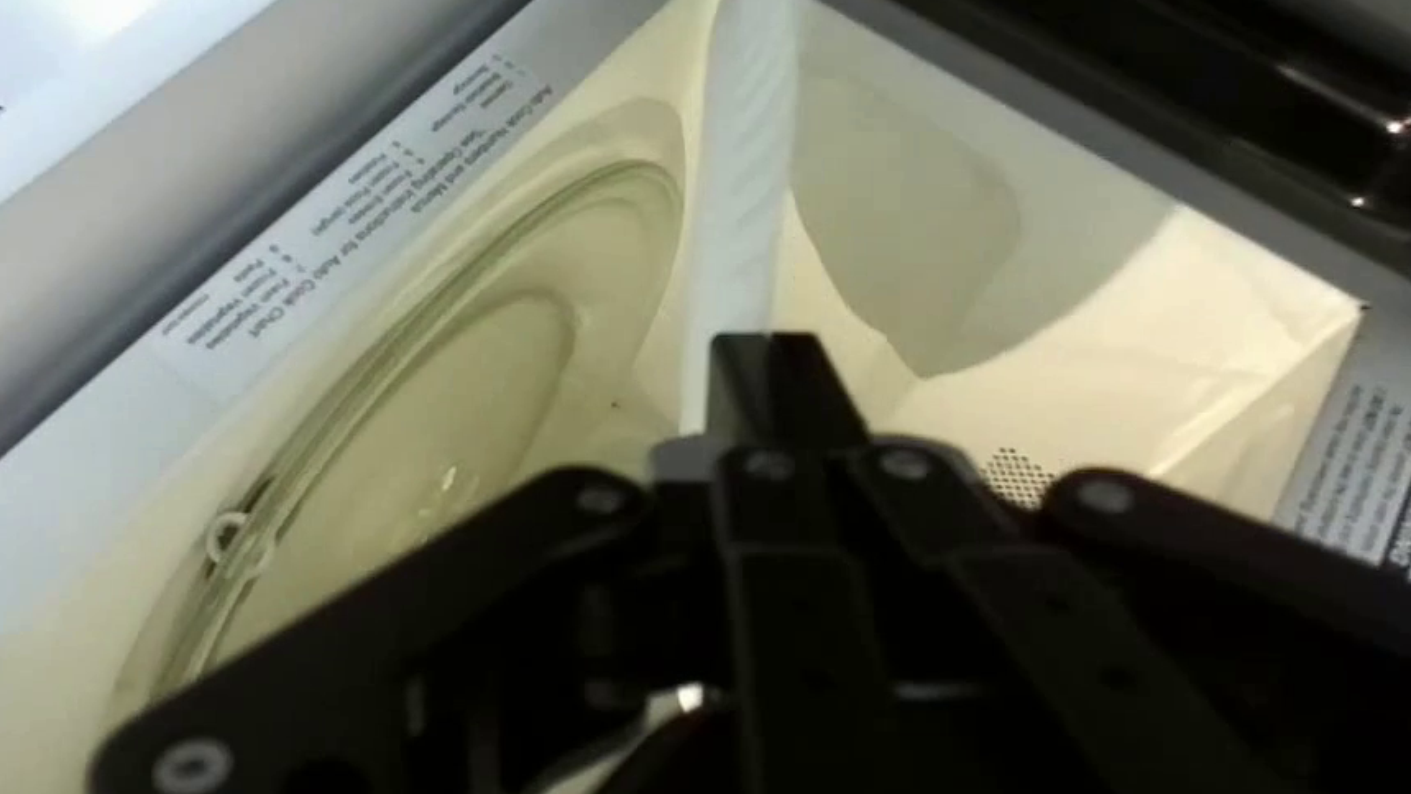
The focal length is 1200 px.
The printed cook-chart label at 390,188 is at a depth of 30.8 centimetres.
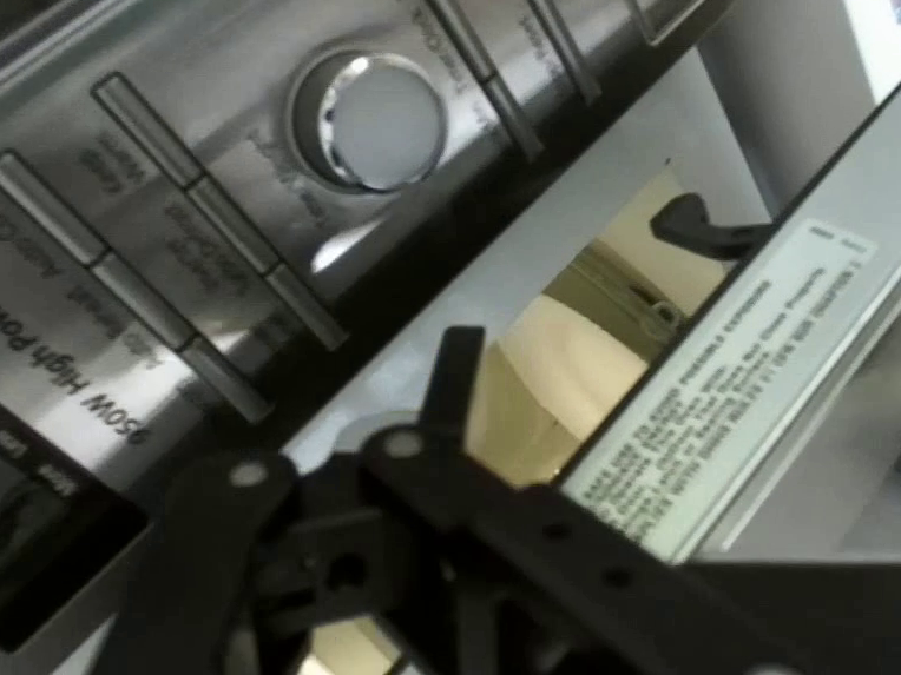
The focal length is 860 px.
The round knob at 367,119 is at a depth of 16.5 centimetres.
